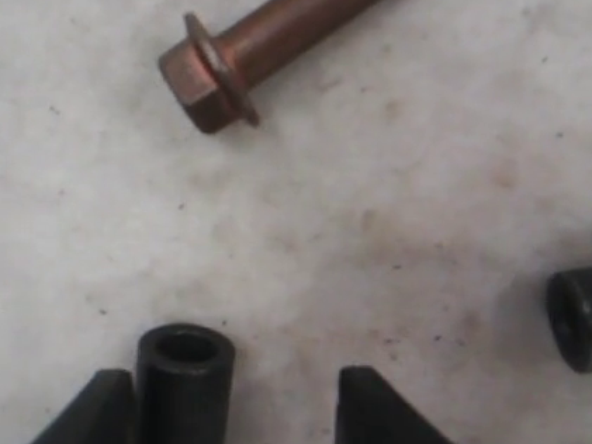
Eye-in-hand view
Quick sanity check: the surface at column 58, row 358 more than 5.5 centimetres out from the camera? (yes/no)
yes
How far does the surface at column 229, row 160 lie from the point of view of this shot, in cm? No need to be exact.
12
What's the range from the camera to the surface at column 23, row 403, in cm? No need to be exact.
13
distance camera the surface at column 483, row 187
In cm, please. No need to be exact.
13
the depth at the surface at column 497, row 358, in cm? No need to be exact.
14
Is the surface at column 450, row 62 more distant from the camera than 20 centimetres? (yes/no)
no
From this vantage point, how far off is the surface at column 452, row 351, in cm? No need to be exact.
14
